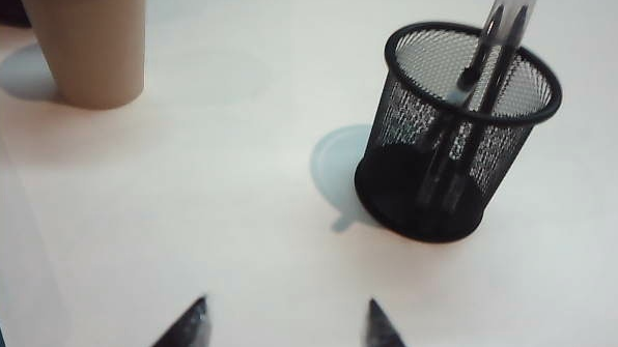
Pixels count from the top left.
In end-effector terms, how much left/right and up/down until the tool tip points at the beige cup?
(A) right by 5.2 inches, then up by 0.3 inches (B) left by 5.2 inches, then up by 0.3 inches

(B) left by 5.2 inches, then up by 0.3 inches

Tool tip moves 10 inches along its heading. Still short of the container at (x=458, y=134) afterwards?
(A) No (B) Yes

(A) No

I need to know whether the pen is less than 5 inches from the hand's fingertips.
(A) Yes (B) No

(B) No

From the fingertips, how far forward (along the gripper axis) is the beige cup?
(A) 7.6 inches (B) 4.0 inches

(A) 7.6 inches

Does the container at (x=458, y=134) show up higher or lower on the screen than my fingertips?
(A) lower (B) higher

(B) higher

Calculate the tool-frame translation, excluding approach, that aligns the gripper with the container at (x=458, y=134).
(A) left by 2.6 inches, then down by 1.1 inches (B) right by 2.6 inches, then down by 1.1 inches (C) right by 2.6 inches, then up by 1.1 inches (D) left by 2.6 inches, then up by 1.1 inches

(B) right by 2.6 inches, then down by 1.1 inches

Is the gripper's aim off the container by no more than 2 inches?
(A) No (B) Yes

(A) No

